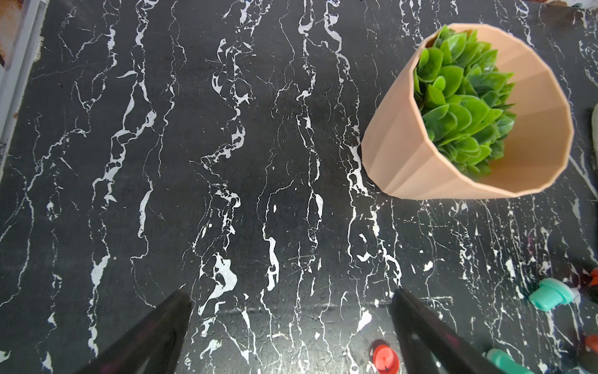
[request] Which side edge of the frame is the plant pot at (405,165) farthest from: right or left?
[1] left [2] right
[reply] [1]
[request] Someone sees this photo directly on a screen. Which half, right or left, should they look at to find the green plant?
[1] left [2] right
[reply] [2]
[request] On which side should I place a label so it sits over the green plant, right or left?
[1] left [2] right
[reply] [2]
